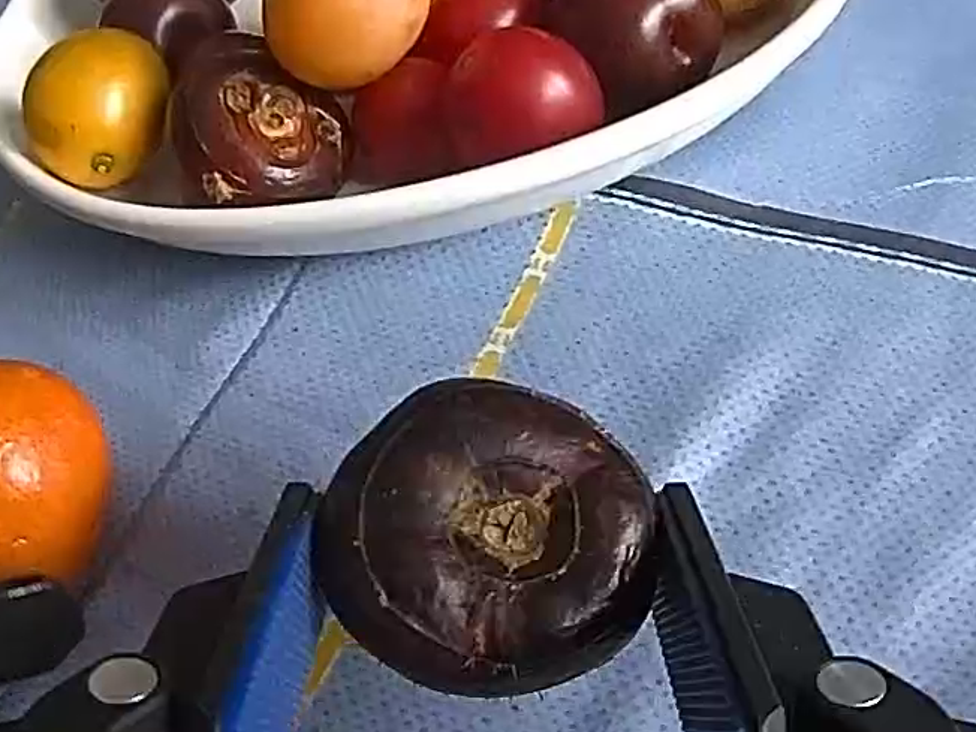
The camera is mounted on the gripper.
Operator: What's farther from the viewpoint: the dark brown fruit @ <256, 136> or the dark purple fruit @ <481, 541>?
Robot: dark brown fruit
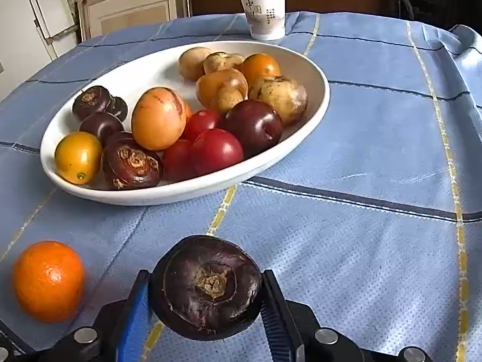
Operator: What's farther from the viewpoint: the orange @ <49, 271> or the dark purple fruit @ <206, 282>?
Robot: orange
